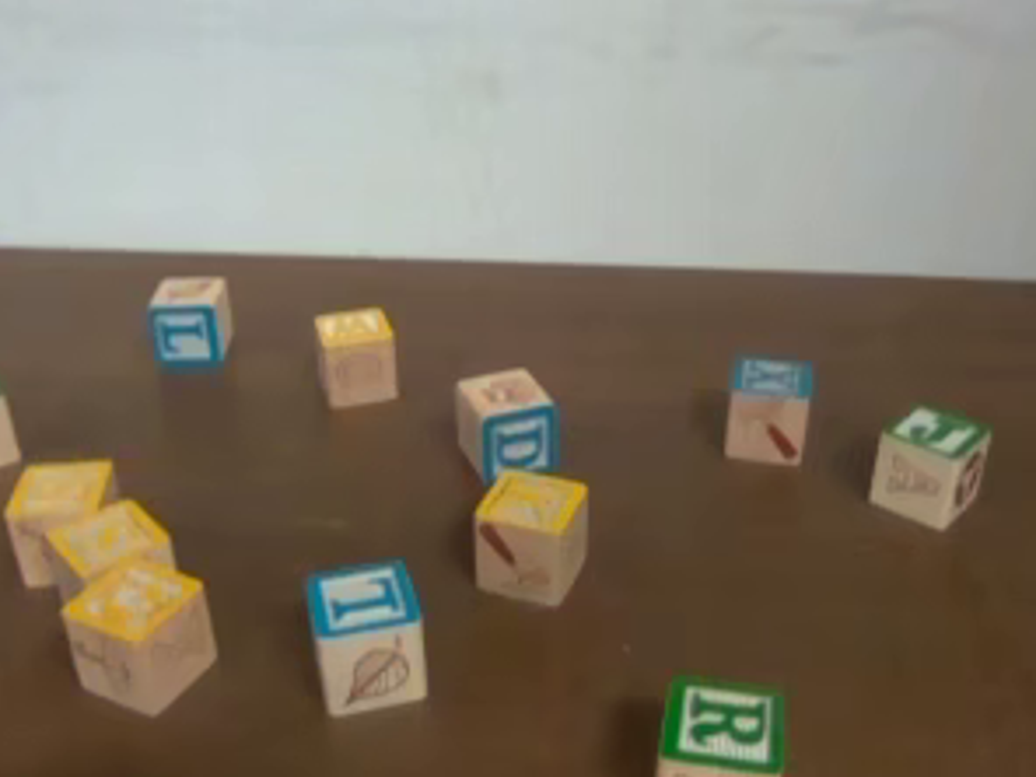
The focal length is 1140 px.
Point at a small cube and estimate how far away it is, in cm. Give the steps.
Position in the image: (365, 614)
Endpoints: (356, 569), (381, 704)
Span in the image = sqrt((381 - 356)^2 + (704 - 569)^2) = 137 px
Actual span: about 4.0 cm
Distance = focal length * actual span / span in the image = 1140 * 4.0 / 137 = 33.3 cm
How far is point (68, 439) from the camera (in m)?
0.47
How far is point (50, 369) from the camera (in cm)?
52.7
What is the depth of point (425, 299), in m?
0.59
